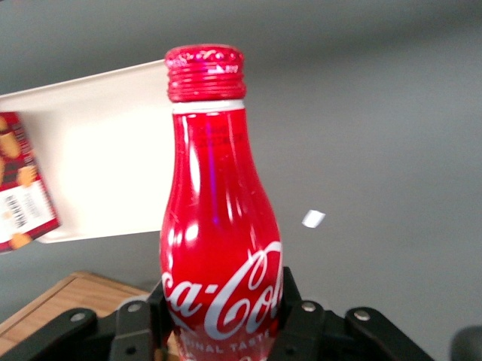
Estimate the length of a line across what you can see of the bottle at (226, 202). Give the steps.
Physical size ≈ 3.6 cm
Opposite edges: (168, 202), (269, 202)
Size in pixels = 269 - 168 = 101 px
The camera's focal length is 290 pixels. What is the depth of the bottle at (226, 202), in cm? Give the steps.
Depth = focal length × physical size / size in pixels = 290 × 3.6 / 101 = 10.3 cm
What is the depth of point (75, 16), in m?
0.43
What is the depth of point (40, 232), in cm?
48.4
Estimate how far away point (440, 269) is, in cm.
44.3
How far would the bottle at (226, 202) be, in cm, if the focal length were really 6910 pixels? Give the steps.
Depth = focal length × physical size / size in pixels = 6910 × 3.6 / 101 = 246.3 cm
